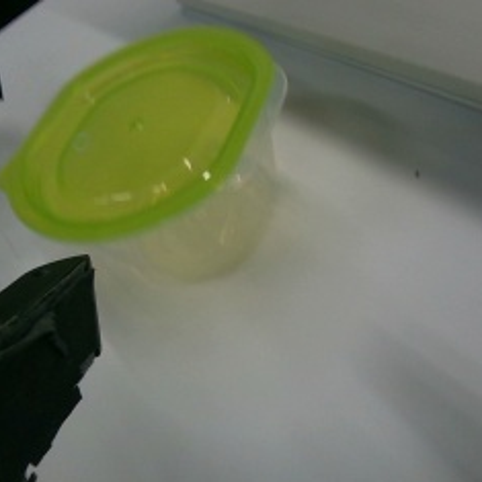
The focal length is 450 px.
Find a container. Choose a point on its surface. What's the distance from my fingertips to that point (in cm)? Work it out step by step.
Where the fingertips would meet: at (301, 271), depth ≈ 11.2 cm
Container: at (148, 144), depth ≈ 16.0 cm
Forward = object depth − fingertip depth = 16.0 − 11.2 = 4.8 cm
Right of the fingertips ≈ -5.1 cm
Down from the fingertips ≈ -4.3 cm
Distance = √(forward² + right² + down²) = √(4.8² + (-5.1)² + (-4.3)²) = 8.2 cm
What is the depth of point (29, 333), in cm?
6.8
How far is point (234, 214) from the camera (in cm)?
20.7
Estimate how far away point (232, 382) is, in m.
0.166
